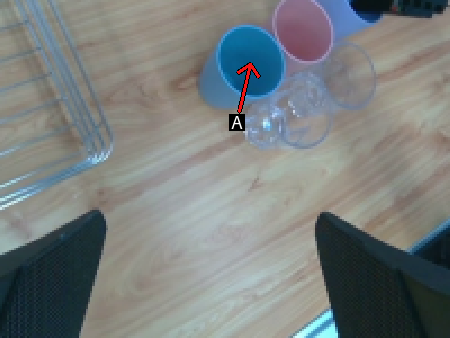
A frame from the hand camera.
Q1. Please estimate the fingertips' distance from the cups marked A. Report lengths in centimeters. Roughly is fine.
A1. 33 cm

